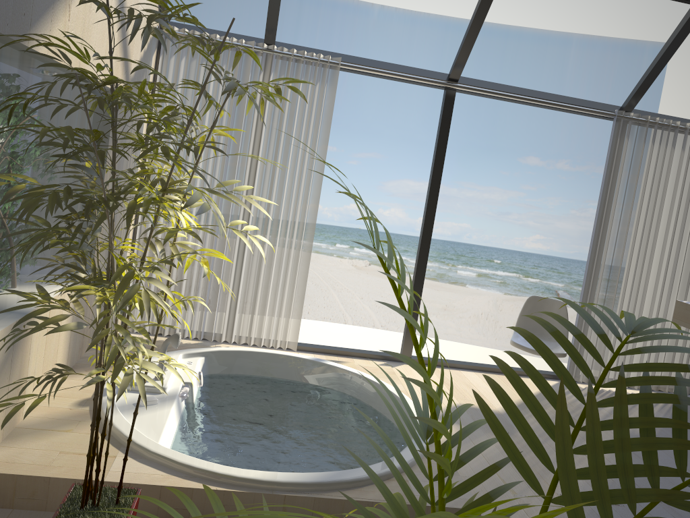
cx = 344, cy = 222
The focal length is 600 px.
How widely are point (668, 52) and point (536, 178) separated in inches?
419

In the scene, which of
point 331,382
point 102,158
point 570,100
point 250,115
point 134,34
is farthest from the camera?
point 570,100

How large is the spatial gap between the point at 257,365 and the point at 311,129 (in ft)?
5.32

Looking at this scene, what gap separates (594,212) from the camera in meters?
14.3

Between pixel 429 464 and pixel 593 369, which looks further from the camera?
pixel 593 369

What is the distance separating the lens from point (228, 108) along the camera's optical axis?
407cm

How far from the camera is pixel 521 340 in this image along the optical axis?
13.4ft

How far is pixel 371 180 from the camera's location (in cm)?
1470

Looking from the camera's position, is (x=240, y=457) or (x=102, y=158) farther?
(x=240, y=457)

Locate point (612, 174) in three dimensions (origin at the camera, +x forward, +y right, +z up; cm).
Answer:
(443, 199, 36)

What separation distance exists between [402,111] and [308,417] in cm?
1215

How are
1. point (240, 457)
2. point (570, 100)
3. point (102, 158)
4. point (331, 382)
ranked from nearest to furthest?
point (102, 158)
point (240, 457)
point (331, 382)
point (570, 100)

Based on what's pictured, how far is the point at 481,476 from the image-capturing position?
2.97 feet

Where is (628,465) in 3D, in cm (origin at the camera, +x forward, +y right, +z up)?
(70, 33, -29)

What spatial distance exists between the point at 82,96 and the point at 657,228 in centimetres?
434

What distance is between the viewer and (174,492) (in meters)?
0.81

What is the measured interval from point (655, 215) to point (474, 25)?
6.70ft

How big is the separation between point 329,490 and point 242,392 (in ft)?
4.02

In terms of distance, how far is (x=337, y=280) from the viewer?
48.7 ft

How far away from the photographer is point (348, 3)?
14250 mm

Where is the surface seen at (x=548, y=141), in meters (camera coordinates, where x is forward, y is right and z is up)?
(14.39, 4.92, 1.96)

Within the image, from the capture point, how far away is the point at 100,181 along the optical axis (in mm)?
3146

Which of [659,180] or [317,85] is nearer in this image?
[317,85]
